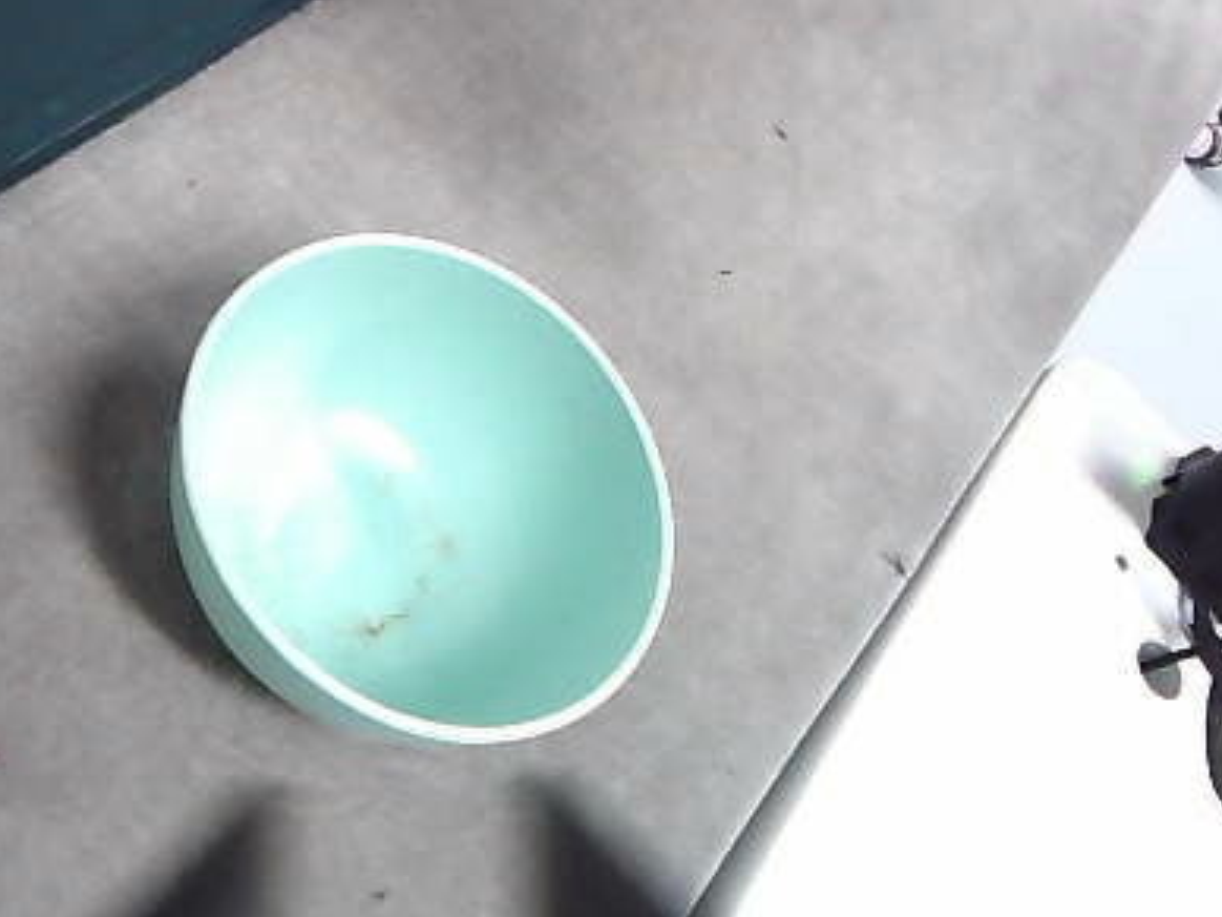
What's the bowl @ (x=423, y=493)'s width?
118 millimetres.
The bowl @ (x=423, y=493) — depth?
373 millimetres.
